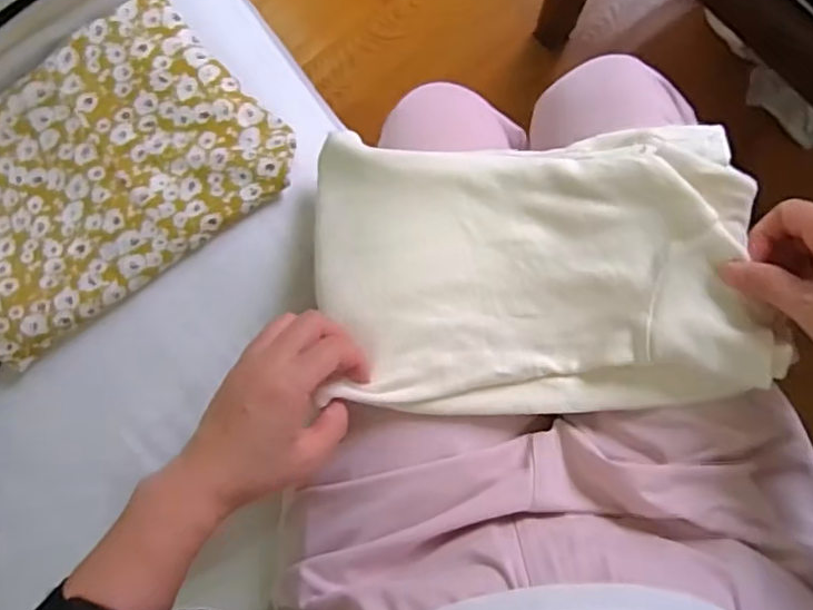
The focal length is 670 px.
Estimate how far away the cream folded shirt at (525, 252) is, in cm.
41.7
